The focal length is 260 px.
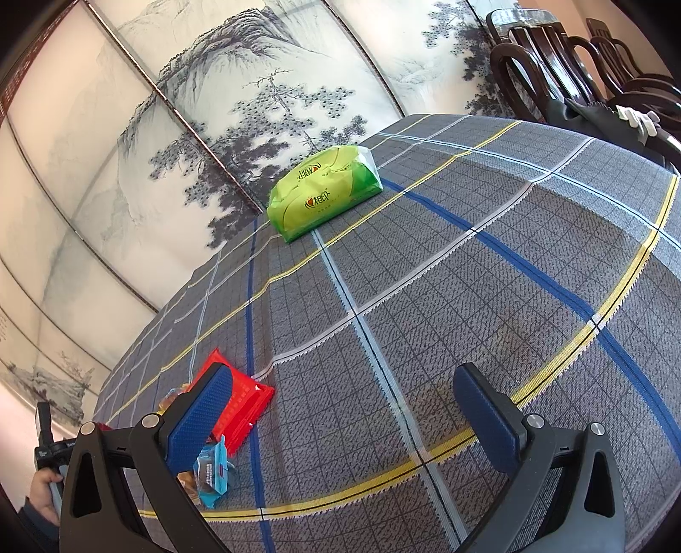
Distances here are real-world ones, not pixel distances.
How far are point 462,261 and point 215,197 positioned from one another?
2.073ft

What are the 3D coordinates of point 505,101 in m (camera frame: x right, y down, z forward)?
(0.594, -0.681, 0.630)

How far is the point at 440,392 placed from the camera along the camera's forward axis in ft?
0.371

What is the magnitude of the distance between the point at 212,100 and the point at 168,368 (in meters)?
0.591

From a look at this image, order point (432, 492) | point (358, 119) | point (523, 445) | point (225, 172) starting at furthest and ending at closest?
1. point (358, 119)
2. point (225, 172)
3. point (432, 492)
4. point (523, 445)

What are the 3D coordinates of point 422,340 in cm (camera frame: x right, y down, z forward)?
(4.4, 2.9, 13.9)

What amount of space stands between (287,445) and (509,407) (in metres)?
0.126

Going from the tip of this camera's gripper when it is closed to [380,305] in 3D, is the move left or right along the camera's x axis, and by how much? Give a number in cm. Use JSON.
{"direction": "right", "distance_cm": 2.5}

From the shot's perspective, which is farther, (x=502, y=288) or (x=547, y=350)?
(x=502, y=288)

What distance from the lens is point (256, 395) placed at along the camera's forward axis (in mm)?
169

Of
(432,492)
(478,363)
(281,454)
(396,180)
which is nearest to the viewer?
(432,492)

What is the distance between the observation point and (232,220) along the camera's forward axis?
2.102 feet

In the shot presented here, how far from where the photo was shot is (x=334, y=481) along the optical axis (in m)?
0.107

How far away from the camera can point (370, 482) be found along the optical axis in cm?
9.9

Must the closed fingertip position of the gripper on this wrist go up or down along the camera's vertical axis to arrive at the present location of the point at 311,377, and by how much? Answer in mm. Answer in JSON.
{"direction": "down", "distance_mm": 22}

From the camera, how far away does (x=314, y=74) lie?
50.4 cm

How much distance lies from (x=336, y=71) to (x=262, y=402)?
29.12 inches

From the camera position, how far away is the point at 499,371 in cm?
10.1

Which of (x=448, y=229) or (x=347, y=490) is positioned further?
(x=448, y=229)

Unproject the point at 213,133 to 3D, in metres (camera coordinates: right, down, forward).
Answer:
(-0.313, -0.376, 0.499)

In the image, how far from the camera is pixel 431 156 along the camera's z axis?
10.96 inches

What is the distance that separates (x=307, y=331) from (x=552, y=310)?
0.542 ft

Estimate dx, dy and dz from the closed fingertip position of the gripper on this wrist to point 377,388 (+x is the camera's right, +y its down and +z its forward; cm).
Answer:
(1.8, 1.8, 0.6)

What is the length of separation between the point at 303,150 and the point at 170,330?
20.68 inches

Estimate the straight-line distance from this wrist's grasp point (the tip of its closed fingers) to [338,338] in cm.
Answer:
4.6

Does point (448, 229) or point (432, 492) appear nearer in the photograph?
point (432, 492)

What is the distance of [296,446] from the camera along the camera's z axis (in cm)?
13.3
